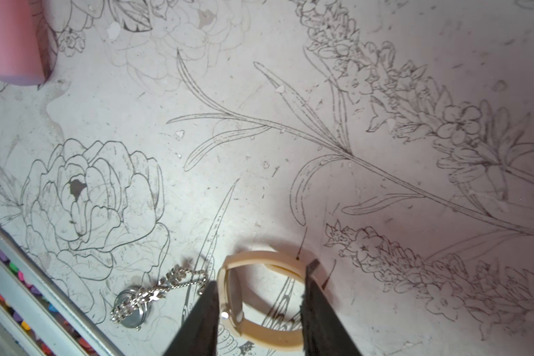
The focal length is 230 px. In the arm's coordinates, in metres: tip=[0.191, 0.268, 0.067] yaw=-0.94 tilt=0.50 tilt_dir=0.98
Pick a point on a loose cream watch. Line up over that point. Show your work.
Loose cream watch: pixel (233, 299)
Spot straight below the gripper: (275, 254)
Error right in the picture ≈ -0.027 m
Error up in the picture ≈ -0.030 m
Picture right, in the arm's axes = (cos(yaw), sin(yaw)) = (cos(-0.94), sin(-0.94)) = (0.590, -0.808)
Picture up, in the arm's axes = (-sin(yaw), cos(yaw)) = (0.808, 0.590)
Move = error right * picture right + error up * picture up = -0.027 * (0.590, -0.808) + (-0.030) * (0.808, 0.590) = (-0.040, 0.004) m
New position = tip + move = (0.191, 0.268) + (-0.040, 0.004) = (0.151, 0.272) m
Length of the move = sqrt((-0.040)^2 + 0.004^2) = 0.040 m
Already lined up (within 0.02 m)? 0.040 >= 0.02, so no
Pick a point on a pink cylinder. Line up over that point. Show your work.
Pink cylinder: pixel (11, 20)
Spot straight below the gripper: (275, 254)
Error right in the picture ≈ -0.182 m
Error up in the picture ≈ 0.140 m
Picture right, in the arm's axes = (cos(yaw), sin(yaw)) = (cos(-0.94), sin(-0.94)) = (0.590, -0.808)
Picture up, in the arm's axes = (-sin(yaw), cos(yaw)) = (0.808, 0.590)
Move = error right * picture right + error up * picture up = -0.182 * (0.590, -0.808) + 0.140 * (0.808, 0.590) = (0.006, 0.230) m
New position = tip + move = (0.191, 0.268) + (0.006, 0.230) = (0.197, 0.498) m
Length of the move = sqrt(0.006^2 + 0.230^2) = 0.230 m
Already lined up (within 0.02 m)? 0.230 >= 0.02, so no
